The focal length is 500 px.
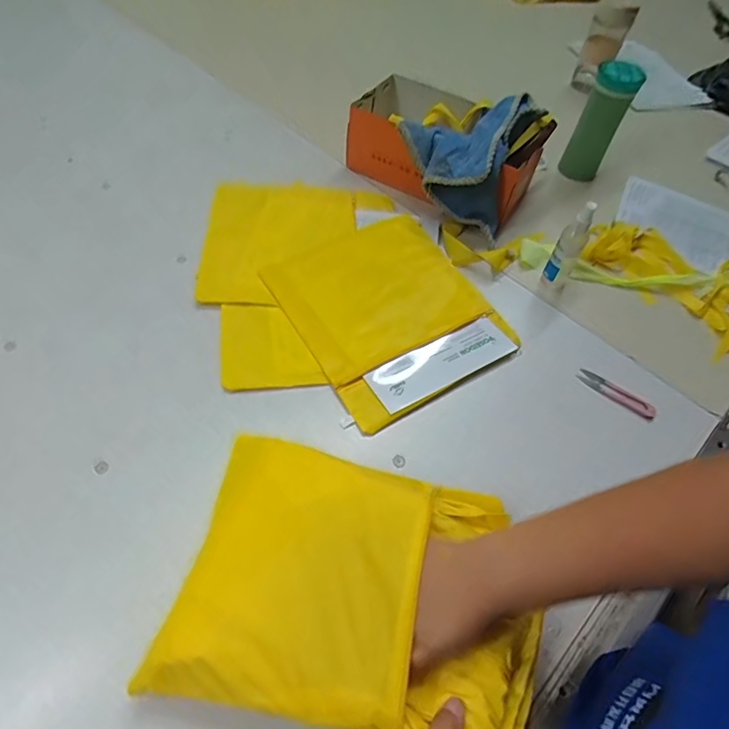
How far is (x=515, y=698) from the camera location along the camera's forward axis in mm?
405

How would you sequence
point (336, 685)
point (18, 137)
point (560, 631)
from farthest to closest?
point (18, 137) → point (560, 631) → point (336, 685)

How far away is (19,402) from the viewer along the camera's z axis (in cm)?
58.0

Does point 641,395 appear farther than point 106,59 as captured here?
No

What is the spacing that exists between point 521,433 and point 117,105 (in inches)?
37.87

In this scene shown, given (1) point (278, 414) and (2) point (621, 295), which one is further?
(2) point (621, 295)

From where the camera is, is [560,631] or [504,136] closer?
[560,631]

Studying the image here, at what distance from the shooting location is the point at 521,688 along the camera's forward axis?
0.412 m

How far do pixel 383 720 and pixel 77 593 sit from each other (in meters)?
0.301

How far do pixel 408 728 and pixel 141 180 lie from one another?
2.768 ft

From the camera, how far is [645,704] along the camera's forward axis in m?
0.360

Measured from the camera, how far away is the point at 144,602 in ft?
1.551

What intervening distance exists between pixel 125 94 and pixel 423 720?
3.738 feet

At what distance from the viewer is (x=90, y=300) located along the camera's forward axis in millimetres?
678

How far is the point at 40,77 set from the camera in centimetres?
101.9

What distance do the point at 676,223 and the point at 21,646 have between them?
1114mm

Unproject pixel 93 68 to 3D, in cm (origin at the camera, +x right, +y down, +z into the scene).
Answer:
(-56.2, -61.5, 104.4)

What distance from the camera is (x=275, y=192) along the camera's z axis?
2.744 ft

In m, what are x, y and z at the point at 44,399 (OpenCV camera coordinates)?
(-0.373, 0.041, 0.586)

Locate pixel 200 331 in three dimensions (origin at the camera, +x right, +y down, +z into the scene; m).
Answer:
(-0.214, -0.043, 0.655)

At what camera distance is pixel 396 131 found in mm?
780

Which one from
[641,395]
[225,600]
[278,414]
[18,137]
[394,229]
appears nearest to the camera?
[225,600]

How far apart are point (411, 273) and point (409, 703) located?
0.526 metres
